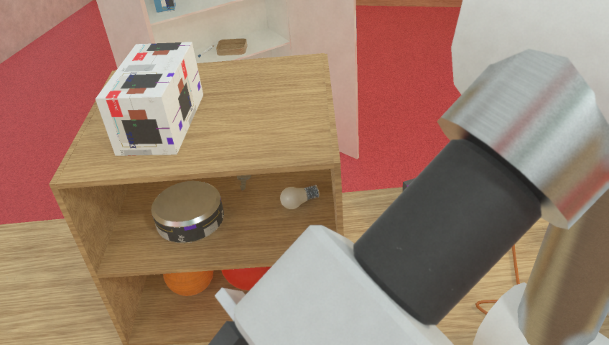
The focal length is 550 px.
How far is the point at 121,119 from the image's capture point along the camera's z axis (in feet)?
1.82

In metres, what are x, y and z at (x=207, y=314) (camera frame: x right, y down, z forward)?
(-0.131, 0.192, 0.745)

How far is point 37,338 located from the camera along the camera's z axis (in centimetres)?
74.4

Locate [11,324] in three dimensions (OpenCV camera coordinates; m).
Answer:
(-0.409, 0.212, 0.766)

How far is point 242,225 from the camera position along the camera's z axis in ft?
2.24

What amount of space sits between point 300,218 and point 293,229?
0.071 feet

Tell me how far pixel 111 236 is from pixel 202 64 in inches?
10.06

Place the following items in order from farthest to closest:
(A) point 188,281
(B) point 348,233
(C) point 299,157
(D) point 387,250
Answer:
(B) point 348,233
(A) point 188,281
(C) point 299,157
(D) point 387,250

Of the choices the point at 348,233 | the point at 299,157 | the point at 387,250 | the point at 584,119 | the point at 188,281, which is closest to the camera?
the point at 584,119

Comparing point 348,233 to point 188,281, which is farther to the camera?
point 348,233

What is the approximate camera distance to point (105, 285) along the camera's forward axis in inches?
25.88

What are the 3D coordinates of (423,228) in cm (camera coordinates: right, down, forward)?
(4.7, 2.2, 21.6)

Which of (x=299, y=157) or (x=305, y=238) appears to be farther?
(x=299, y=157)

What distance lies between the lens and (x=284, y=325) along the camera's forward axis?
0.22 m

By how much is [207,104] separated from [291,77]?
0.376 ft

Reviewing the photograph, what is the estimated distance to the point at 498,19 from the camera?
0.22m

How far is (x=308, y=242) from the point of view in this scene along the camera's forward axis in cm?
23.0

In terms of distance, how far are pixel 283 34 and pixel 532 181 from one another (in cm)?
236.3

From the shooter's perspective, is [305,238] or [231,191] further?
[231,191]

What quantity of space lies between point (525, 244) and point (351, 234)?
25.7 centimetres

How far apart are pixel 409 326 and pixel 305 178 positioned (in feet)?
1.79

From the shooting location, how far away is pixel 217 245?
65.8cm

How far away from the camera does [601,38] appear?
0.19m
